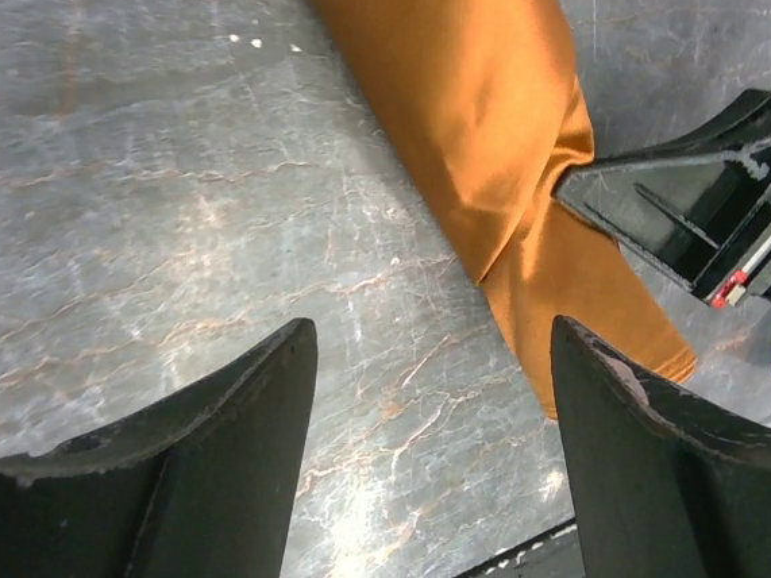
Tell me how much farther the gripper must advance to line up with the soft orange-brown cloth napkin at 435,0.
Approximately 10.1cm.
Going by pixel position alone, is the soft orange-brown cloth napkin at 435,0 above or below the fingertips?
Above.
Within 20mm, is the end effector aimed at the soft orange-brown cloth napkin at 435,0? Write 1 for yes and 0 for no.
0
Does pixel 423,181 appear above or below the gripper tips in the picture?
Above.
